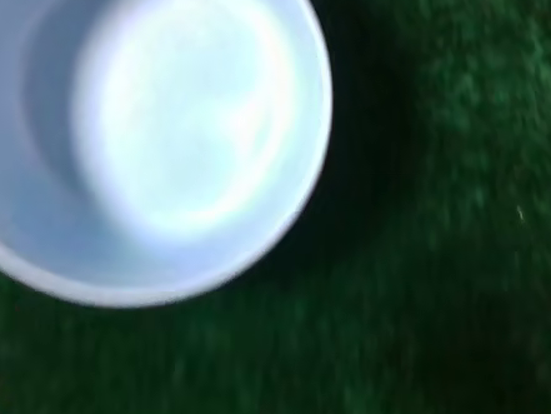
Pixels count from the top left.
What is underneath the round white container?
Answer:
A dark green, grass-like surface
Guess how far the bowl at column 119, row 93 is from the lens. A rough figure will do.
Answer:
Roughly 258 millimetres.
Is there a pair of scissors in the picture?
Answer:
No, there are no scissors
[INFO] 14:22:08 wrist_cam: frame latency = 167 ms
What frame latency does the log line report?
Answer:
The log line reports a frame latency of 167 ms.
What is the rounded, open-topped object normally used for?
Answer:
It is normally used for holding food or drink.
